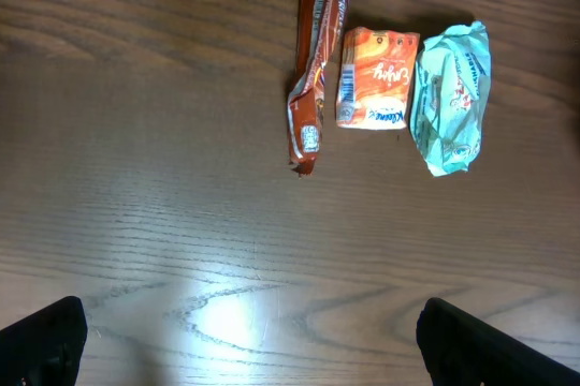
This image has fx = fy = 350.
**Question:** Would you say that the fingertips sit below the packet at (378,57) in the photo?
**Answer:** Yes.

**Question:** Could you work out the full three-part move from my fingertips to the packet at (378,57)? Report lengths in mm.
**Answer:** 95 millimetres to the right / 50 millimetres up / 205 millimetres forward.

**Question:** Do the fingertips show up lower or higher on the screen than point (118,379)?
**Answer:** Higher.

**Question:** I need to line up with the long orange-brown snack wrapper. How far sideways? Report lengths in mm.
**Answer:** 54 millimetres to the right.

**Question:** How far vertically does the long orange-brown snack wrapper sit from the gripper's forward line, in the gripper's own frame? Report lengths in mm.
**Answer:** 70 millimetres up.

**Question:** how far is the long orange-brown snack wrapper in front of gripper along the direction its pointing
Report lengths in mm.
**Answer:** Around 198 millimetres.

